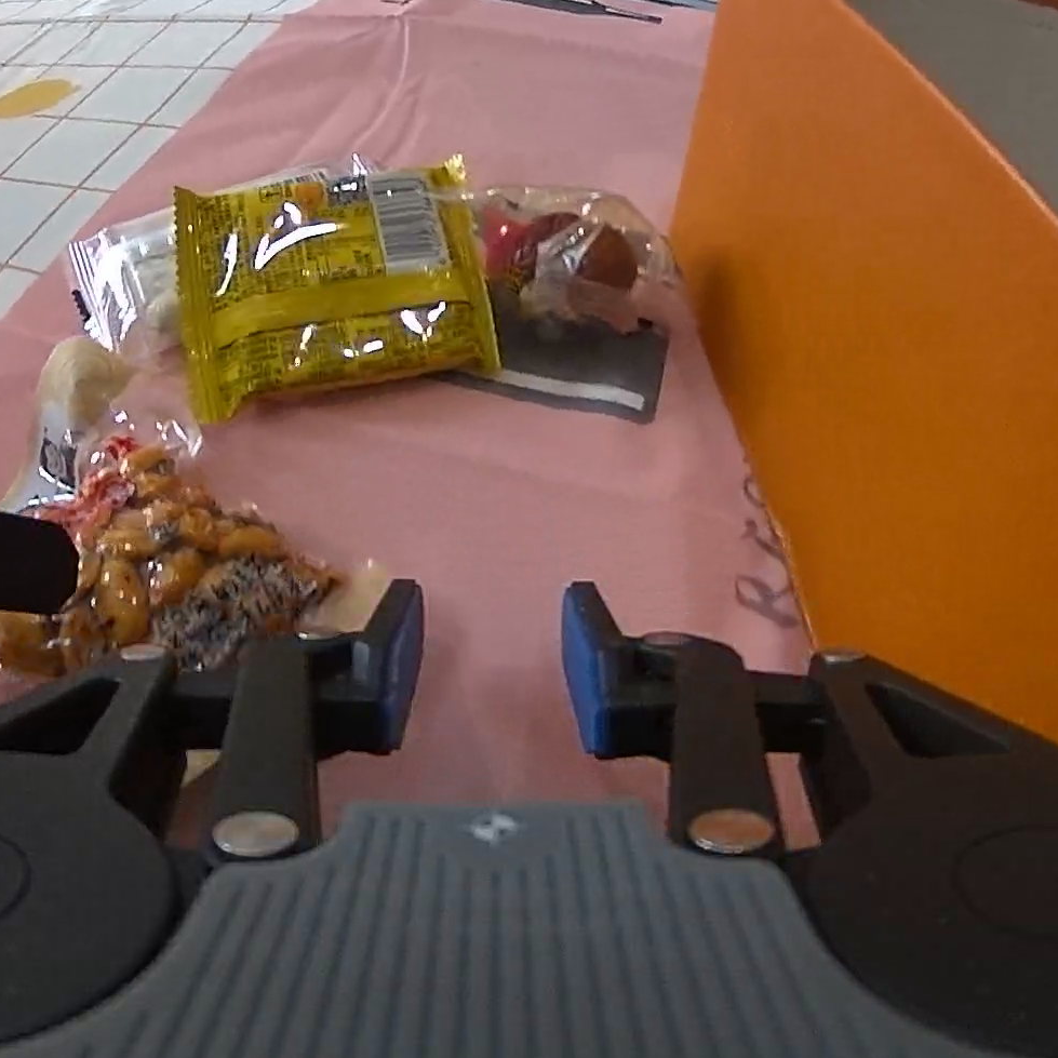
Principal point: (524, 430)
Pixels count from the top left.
> Provide the 3D position vector of the yellow packet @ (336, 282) in the camera's frame, axes x right, y down, z forward, in cm.
[-4.4, -3.4, 21.5]
